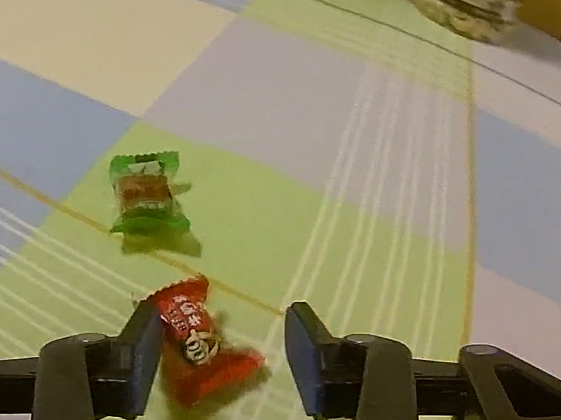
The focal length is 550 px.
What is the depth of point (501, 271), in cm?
22.7
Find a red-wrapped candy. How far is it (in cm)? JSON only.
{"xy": [202, 366], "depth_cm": 16.1}
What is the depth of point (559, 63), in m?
0.429
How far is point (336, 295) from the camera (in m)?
0.204
